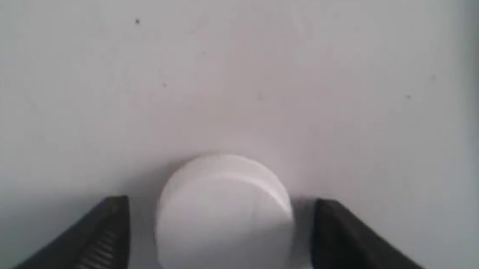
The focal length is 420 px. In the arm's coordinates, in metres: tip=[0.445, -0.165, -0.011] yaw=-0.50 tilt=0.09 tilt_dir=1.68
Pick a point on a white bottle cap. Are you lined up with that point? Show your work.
White bottle cap: at (223, 226)
Spot straight below the gripper: (227, 229)
Offset right in the picture: about 0.000 m
Offset up in the picture: about 0.007 m
Picture right, in the arm's axes = (cos(yaw), sin(yaw)) = (cos(-0.50), sin(-0.50)) = (0.878, -0.479)
Picture up, in the arm's axes = (-sin(yaw), cos(yaw)) = (0.479, 0.878)
Move = offset right * picture right + offset up * picture up = 0.000 * (0.878, -0.479) + 0.007 * (0.479, 0.878) = (0.003, 0.006) m
Goal = tip + move = (0.445, -0.165) + (0.003, 0.006) = (0.448, -0.159) m
Length of the move = sqrt(0.003^2 + 0.006^2) = 0.007 m
Lined up (within 0.02 m)? 0.007 < 0.02, so yes
